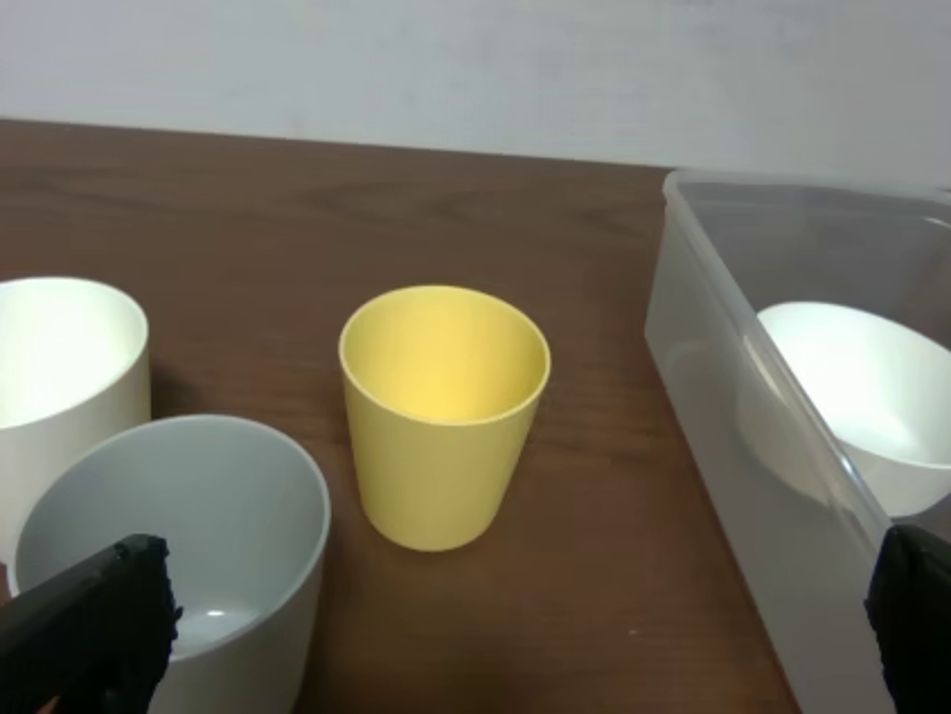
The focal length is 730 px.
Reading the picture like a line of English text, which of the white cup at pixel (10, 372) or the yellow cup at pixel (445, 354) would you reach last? the yellow cup
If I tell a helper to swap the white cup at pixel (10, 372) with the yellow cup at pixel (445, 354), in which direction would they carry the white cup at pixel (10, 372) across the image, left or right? right
